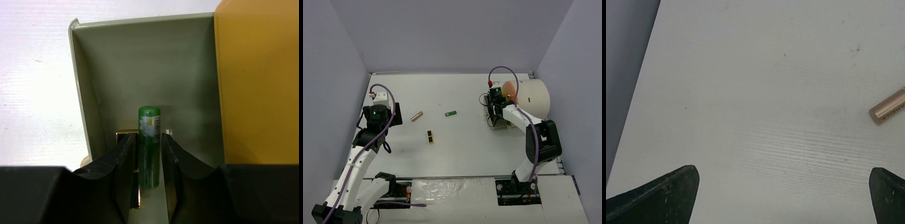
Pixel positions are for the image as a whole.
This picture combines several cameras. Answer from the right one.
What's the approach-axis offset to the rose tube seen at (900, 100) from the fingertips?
6.7 in

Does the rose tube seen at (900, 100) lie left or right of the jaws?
right

